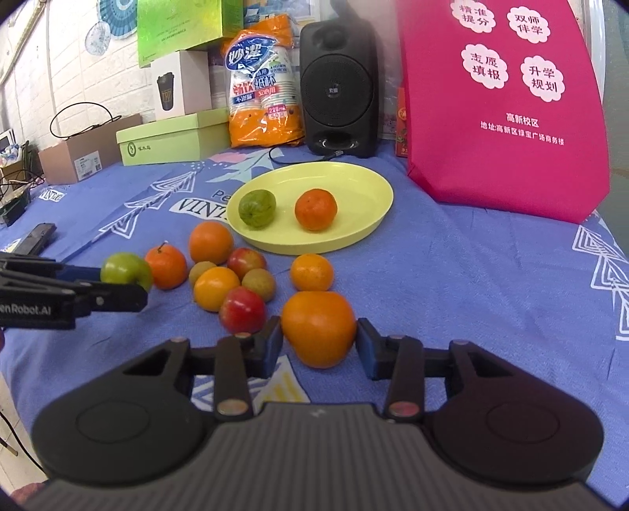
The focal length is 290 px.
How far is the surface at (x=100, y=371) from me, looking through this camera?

Maybe 0.155 m.

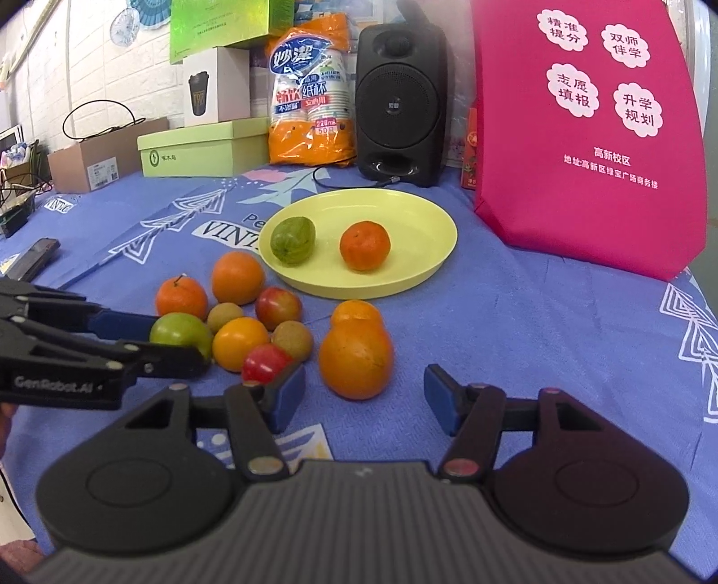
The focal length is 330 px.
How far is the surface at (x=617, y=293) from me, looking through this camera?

Maybe 0.248 m.

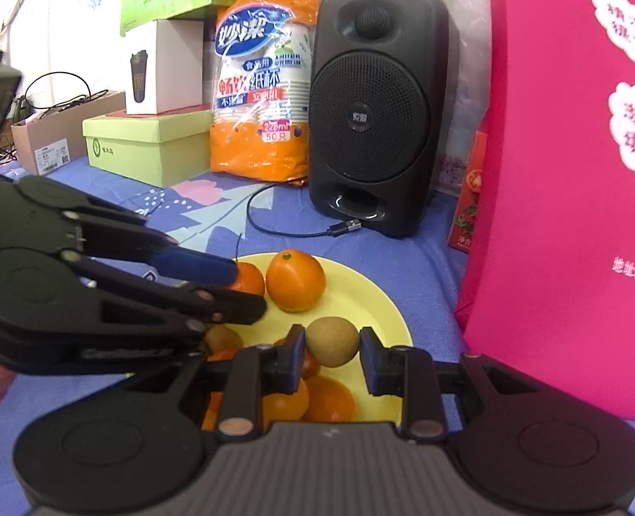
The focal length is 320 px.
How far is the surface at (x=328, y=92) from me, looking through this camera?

Maybe 0.265 m.

